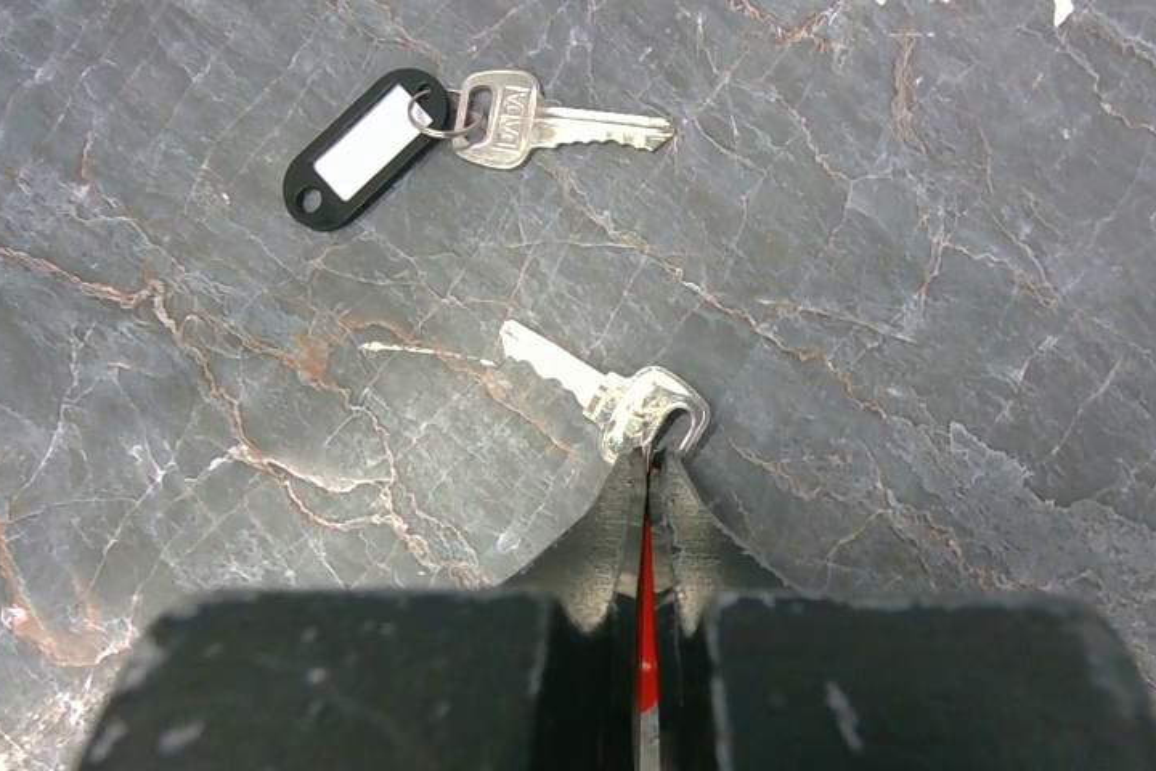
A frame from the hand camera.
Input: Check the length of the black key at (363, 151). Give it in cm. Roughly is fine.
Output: 5 cm
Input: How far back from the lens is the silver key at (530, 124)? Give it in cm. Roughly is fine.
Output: 17 cm
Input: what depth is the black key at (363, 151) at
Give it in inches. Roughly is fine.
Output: 7 in
